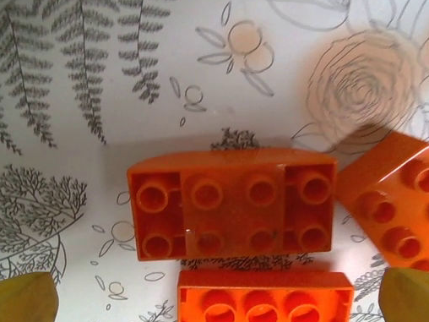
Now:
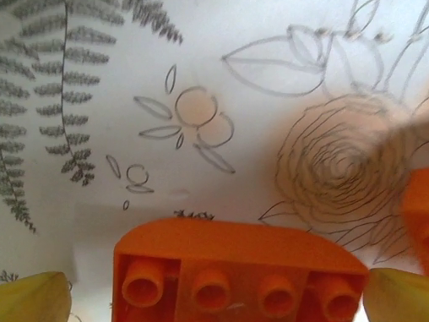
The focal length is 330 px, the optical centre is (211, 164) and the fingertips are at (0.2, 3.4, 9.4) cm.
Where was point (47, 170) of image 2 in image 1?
[121, 89]
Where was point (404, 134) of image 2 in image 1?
[413, 66]
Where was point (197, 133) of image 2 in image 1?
[244, 60]
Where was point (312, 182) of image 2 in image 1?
[337, 106]
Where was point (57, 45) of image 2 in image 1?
out of view
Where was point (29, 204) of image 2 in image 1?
[103, 119]
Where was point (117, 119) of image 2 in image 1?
[181, 46]
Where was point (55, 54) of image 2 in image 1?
out of view
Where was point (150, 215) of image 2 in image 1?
[202, 131]
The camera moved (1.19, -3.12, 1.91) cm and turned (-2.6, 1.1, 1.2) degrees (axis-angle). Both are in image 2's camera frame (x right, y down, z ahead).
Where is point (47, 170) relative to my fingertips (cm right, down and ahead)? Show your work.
Match in image 1: (121, 89)
Lens distortion: small
Without the rotation = (121, 89) rotated by (2.6, -1.1, -1.2) degrees = (111, 75)
Disparity in y = 75 - 170 = -95 px
Pixels from centre = 75 - 164 = -89 px
Depth = (focal length × move down - pixels from centre × move ahead) / disparity = (330 × (-3.12) - (-89) × 1.91) / (-95) = (-1029.6 - (-169.99)) / (-95) = -859.61 / (-95) = 9.0 cm
Right of the camera = (x - centre x) × depth / focal length = (47 - 211) × 9.0 / 330 = -4.5 cm
Down from the camera = (y - centre y) × depth / focal length = (170 - 164) × 9.0 / 330 = 0.2 cm
From the fingertips = (right, down, depth) - fingertips = (-4.5, 0.2, 9.0) - (0.2, 3.4, 9.4) = (-4.7, -3.2, -0.4) cm
If I closed now, would that point be between the fingertips? no
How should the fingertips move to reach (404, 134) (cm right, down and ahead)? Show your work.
Match in image 1: (413, 66)
Lens distortion: small
Without the rotation = (413, 66) rotated by (2.6, -1.1, -1.2) degrees = (405, 47)
Disparity in y = 47 - 134 = -87 px
Pixels from centre = 47 - 164 = -117 px
Depth = (focal length × move down - pixels from centre × move ahead) / disparity = (330 × (-3.12) - (-117) × 1.91) / (-87) = (-1029.6 - (-223.47)) / (-87) = -806.13 / (-87) = 9.3 cm
Right of the camera = (x - centre x) × depth / focal length = (404 - 211) × 9.3 / 330 = 5.4 cm
Down from the camera = (y - centre y) × depth / focal length = (134 - 164) × 9.3 / 330 = -0.8 cm
From the fingertips = (right, down, depth) - fingertips = (5.4, -0.8, 9.3) - (0.2, 3.4, 9.4) = (5.2, -4.2, -0.1) cm
If I closed now, would that point be between the fingertips? no
